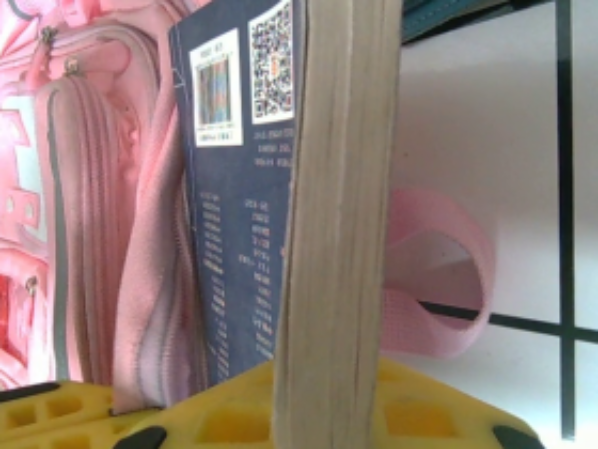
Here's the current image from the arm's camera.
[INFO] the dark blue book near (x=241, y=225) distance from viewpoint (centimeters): 12.1
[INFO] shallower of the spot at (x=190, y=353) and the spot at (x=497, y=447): spot at (x=497, y=447)
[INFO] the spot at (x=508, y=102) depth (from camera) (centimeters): 13.5
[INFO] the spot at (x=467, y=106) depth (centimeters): 14.4
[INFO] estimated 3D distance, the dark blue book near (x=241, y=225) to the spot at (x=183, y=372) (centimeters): 6.6
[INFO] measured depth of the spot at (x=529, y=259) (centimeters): 13.5
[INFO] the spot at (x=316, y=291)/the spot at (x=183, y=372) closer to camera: spot at (x=316, y=291)
